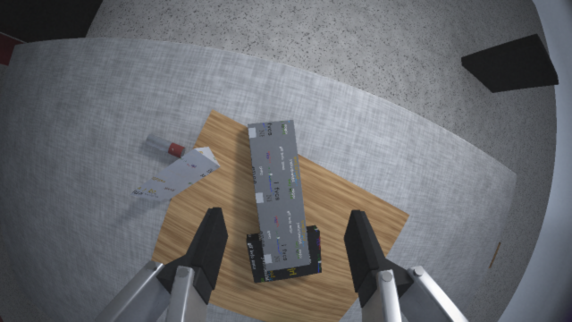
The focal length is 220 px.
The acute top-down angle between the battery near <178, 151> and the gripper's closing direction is 20°.
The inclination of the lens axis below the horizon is 81°.
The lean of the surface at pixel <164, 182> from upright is 24°.
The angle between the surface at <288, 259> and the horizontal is 9°.
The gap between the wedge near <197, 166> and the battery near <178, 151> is 0.6 cm.
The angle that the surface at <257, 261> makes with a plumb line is 90°.
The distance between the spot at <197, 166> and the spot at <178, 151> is 3.6 cm.
